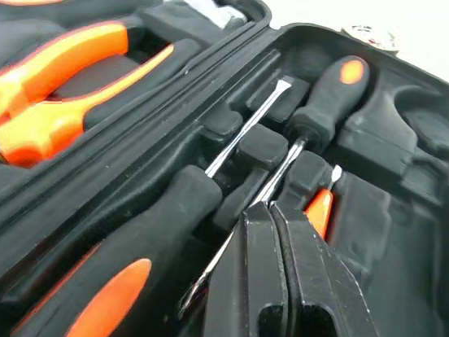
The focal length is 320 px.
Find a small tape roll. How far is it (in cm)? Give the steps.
Location: (373, 33)
Edges: (353, 25), (396, 44)
Apparent size = √((396 − 353)² + (44 − 25)²) = 47 px
Actual size ≈ 3.2 cm
Depth = focal length × actual size ÷ apparent size = 320 × 3.2 ÷ 47 = 21.8 cm
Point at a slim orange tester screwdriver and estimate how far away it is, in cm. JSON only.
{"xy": [319, 212], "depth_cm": 11.8}
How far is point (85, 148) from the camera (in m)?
0.097
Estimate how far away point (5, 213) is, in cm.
7.9
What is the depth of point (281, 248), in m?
0.070
